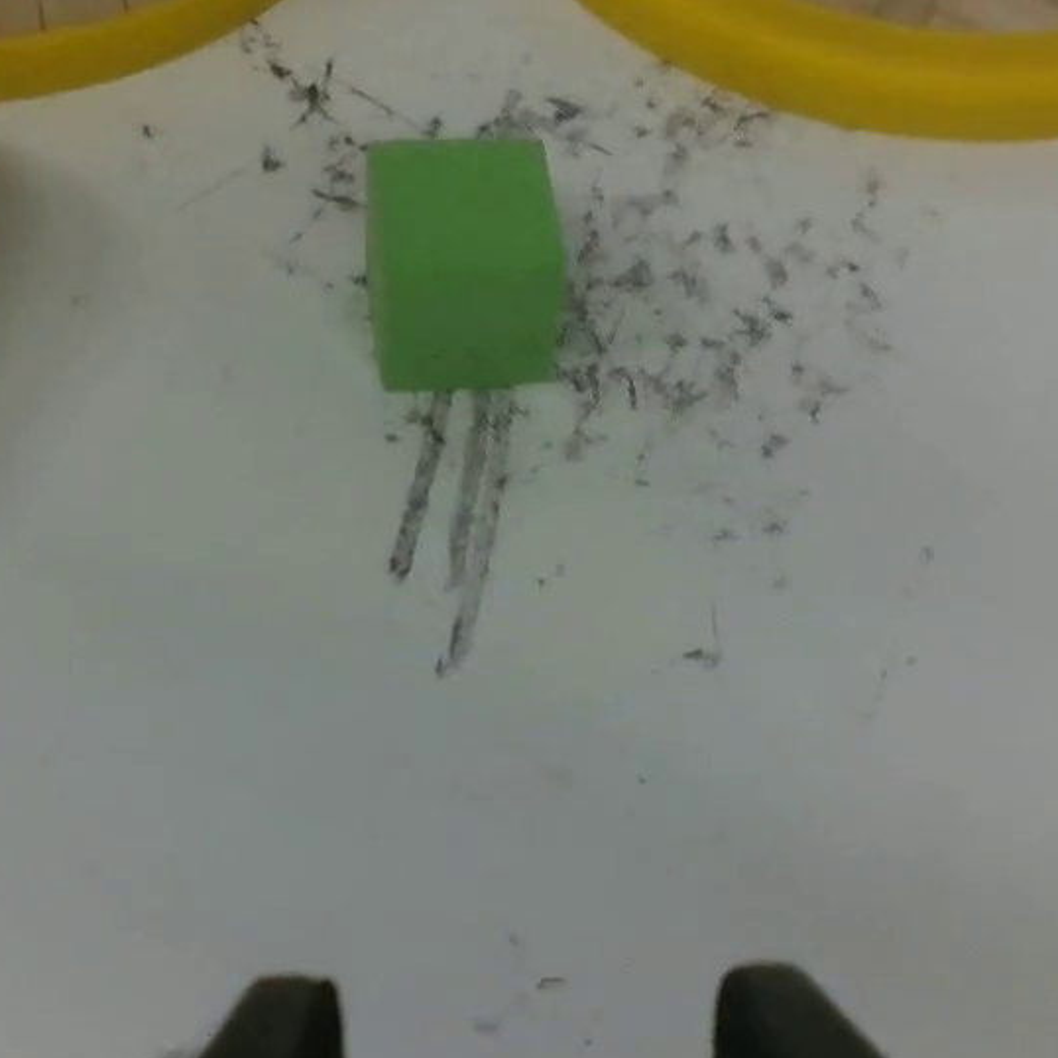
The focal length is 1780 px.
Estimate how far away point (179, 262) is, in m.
0.37
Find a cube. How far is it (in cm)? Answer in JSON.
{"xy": [463, 240], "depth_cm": 33.3}
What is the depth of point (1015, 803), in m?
0.32
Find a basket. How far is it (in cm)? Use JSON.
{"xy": [927, 18], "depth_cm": 39.5}
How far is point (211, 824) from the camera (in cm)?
30.5
